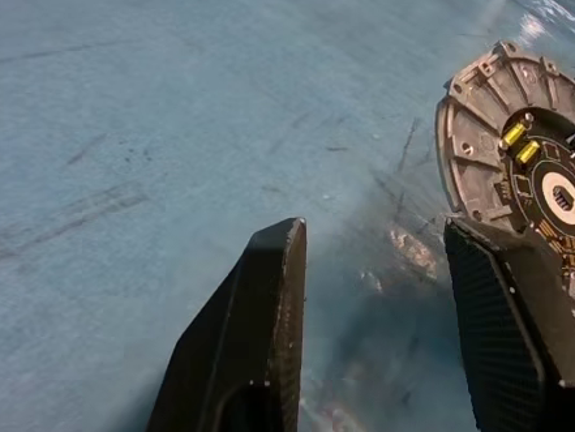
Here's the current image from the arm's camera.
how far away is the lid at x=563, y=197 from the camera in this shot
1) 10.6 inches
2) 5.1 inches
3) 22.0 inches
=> 2
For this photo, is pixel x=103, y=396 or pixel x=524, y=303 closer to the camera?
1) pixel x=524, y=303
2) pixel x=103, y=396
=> 1
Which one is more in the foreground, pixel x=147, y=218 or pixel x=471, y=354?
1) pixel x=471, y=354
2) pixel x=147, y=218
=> 1
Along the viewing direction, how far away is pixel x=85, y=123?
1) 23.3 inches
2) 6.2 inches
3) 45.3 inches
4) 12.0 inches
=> 2
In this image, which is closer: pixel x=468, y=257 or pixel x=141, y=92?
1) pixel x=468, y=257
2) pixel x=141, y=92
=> 1
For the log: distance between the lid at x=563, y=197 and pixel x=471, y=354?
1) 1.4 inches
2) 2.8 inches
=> 2
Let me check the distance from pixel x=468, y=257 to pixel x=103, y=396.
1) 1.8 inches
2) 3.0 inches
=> 2
